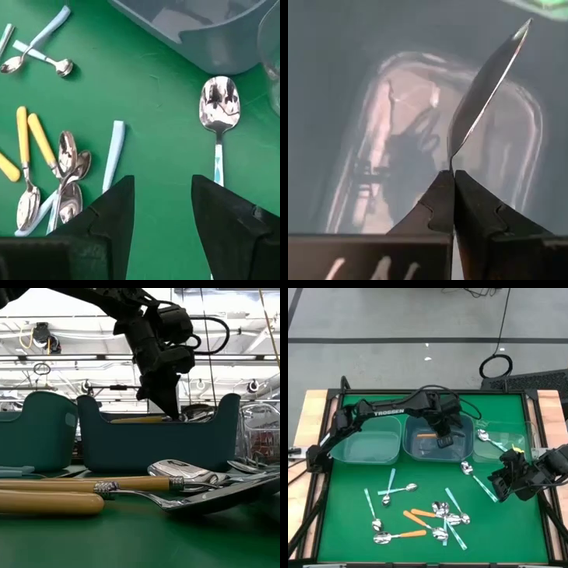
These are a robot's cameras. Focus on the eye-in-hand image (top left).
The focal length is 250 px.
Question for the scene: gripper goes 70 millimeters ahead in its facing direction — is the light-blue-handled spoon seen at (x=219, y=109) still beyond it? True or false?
True.

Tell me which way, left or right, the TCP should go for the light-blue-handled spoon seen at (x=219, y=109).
right

